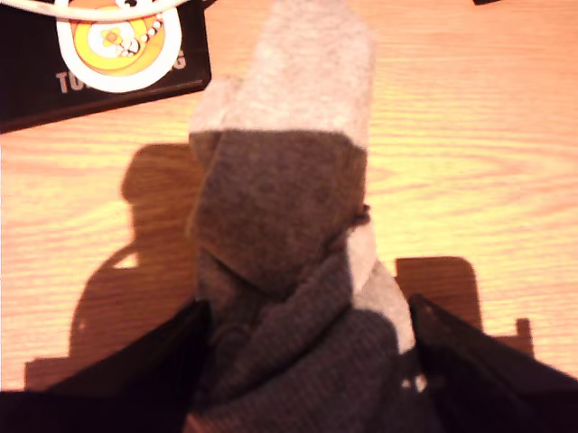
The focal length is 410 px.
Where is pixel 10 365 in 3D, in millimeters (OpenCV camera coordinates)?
(-105, 53, 151)

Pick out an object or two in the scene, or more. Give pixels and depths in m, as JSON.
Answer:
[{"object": "socks", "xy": [289, 216], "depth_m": 0.120}]

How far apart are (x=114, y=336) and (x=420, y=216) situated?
12.8 centimetres

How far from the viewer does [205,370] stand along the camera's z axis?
4.67 inches

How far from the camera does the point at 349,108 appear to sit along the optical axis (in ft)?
0.433

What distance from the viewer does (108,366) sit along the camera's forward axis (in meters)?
0.091

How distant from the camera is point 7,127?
0.161 metres

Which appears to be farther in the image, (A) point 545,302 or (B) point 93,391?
(A) point 545,302

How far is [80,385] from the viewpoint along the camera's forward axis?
0.083 meters

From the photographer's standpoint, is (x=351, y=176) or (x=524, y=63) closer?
(x=351, y=176)

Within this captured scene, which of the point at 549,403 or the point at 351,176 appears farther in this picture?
the point at 351,176

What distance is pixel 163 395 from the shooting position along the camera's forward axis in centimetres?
9.8

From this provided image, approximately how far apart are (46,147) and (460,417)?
0.572ft

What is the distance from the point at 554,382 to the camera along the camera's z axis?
79 mm

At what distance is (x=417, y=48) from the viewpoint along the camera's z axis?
184mm

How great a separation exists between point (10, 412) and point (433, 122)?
0.560ft

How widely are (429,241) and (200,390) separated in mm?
103

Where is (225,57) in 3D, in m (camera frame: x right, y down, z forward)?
(-0.030, -0.071, 0.176)
